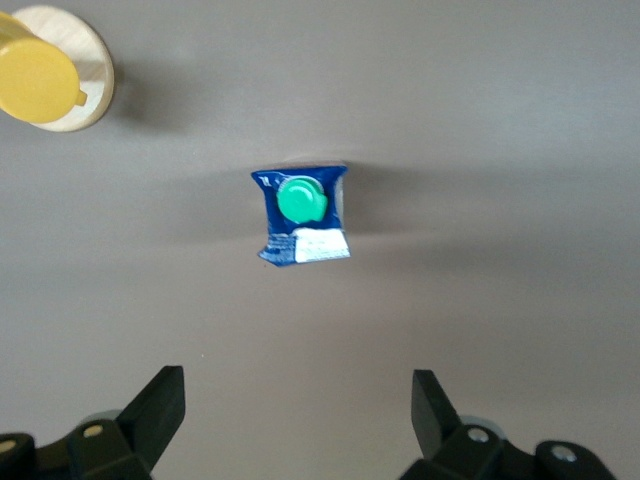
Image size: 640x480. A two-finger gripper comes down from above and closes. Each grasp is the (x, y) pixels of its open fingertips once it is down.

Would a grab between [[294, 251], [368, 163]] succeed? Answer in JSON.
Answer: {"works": false, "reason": "finger_hits_object"}

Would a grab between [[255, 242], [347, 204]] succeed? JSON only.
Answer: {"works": true}

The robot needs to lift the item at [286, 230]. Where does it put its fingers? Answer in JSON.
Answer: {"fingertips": [[256, 217], [352, 208]]}

